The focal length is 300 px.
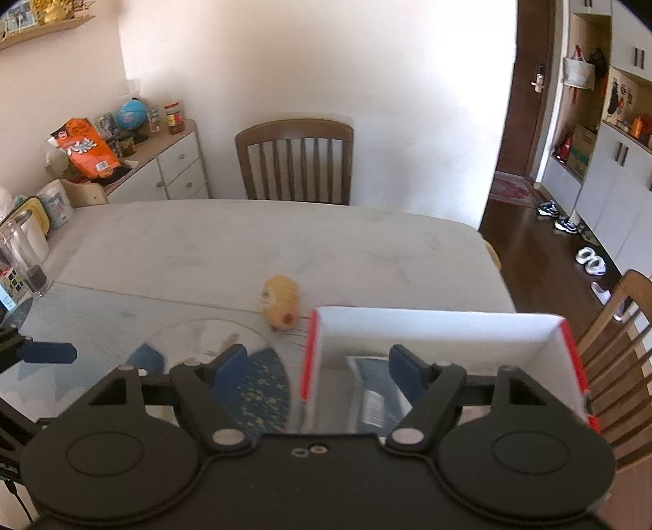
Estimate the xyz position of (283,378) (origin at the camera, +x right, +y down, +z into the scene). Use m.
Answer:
(-0.043, 0.119, 0.349)

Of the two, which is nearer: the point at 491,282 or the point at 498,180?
the point at 491,282

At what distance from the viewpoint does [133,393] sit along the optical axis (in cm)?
6.7

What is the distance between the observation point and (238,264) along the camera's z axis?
1.636 feet

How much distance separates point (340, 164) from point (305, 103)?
287mm

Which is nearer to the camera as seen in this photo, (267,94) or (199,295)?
(199,295)

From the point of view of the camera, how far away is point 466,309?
0.414 metres

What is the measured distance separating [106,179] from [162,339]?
680 mm

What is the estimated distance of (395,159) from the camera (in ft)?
3.741

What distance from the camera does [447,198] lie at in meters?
1.215

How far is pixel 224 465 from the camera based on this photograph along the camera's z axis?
0.148 feet

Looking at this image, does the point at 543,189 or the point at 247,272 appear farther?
the point at 543,189

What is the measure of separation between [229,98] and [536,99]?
8.768 ft

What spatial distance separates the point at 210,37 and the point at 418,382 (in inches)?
52.18

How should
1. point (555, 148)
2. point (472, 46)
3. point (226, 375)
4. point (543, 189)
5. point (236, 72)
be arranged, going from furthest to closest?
point (543, 189) → point (555, 148) → point (236, 72) → point (472, 46) → point (226, 375)

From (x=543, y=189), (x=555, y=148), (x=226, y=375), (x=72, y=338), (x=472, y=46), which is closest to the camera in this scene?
(x=226, y=375)

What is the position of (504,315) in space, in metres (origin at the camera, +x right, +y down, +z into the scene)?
(0.186, 0.037, 0.265)

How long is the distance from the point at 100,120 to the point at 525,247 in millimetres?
2506

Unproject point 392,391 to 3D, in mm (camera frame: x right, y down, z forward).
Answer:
(69, 108, 273)

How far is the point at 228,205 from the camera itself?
2.098ft

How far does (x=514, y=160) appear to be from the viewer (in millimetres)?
2375

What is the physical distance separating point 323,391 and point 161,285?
1.072 feet

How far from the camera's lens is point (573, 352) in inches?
8.92
